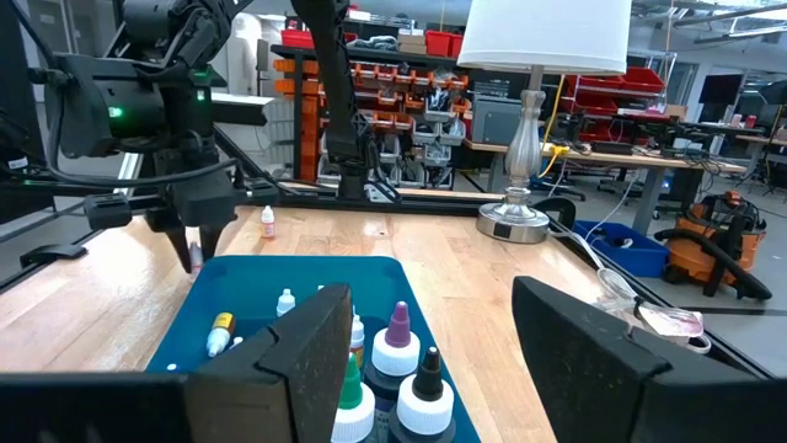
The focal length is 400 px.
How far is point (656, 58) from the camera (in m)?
4.288
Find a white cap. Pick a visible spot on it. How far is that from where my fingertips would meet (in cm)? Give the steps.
Where the fingertips would meet: pixel (432, 290), depth ≈ 10.9 cm
White cap: pixel (424, 416), depth ≈ 18.8 cm
Ahead = object depth - fingertip depth = 18.8 - 10.9 = 7.9 cm
Right of the fingertips ≈ 0.4 cm
Down from the fingertips ≈ 7.3 cm
Total distance = sqrt(ahead^2 + right^2 + down^2) = sqrt(7.9^2 + 0.4^2 + 7.3^2) = 10.8 cm
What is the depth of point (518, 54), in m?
0.550
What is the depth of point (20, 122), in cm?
71.5
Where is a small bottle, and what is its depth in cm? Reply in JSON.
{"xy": [223, 330], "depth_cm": 35.4}
